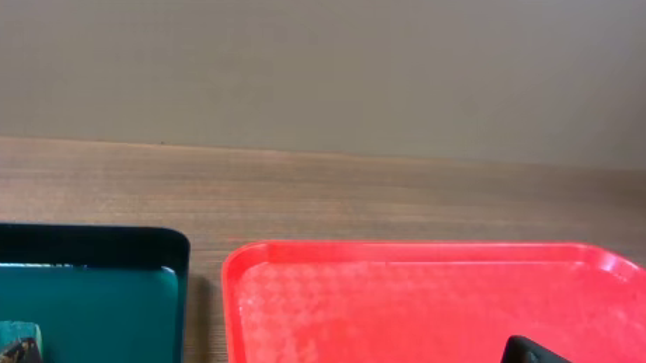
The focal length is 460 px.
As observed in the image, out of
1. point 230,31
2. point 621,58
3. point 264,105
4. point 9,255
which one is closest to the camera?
point 9,255

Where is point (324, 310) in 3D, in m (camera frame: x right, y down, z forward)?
(0.000, 0.101, 0.355)

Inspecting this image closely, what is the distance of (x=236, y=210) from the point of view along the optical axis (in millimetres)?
469

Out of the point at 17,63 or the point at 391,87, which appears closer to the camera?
the point at 17,63

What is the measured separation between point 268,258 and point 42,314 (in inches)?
7.08

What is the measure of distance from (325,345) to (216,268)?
0.388 ft

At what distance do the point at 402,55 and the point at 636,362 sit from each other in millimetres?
406

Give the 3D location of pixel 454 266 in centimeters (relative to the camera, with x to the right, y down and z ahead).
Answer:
(12.2, 8.1, 43.9)

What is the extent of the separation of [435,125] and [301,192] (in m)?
0.24

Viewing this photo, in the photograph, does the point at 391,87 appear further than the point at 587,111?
No

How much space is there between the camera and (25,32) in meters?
0.49

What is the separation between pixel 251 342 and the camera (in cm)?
31.1

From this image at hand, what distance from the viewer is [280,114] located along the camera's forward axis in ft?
1.98

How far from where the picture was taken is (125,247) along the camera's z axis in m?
0.34

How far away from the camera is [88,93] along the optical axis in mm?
533

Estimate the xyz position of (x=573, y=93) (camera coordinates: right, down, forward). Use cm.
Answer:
(35.2, -12.4, 68.7)

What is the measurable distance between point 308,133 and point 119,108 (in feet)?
0.81

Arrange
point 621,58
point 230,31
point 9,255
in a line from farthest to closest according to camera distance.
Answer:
point 621,58 > point 230,31 > point 9,255

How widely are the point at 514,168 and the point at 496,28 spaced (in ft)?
0.68

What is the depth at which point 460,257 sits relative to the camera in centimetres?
44.9

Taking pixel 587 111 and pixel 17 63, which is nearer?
pixel 17 63

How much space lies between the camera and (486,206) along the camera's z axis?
0.57m

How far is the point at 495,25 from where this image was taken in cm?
61.2
